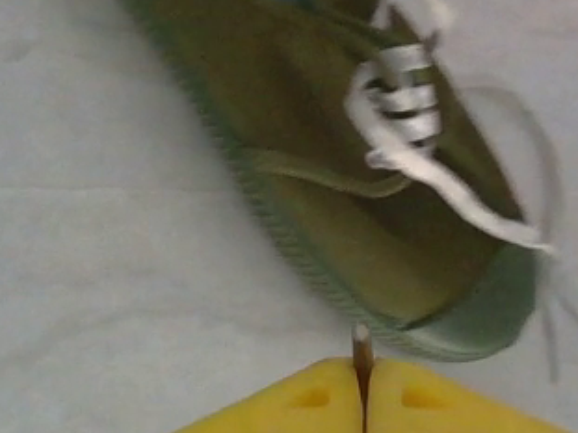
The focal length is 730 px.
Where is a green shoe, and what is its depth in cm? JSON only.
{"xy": [365, 170], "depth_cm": 27.0}
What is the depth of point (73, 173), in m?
0.253
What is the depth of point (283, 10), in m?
0.263
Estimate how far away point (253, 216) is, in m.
0.289
